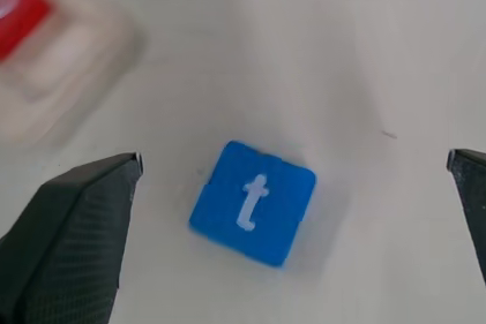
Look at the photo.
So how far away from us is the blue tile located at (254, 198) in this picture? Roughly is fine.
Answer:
Roughly 15 cm from the viewpoint.
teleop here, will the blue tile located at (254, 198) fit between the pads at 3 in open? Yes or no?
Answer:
Yes.
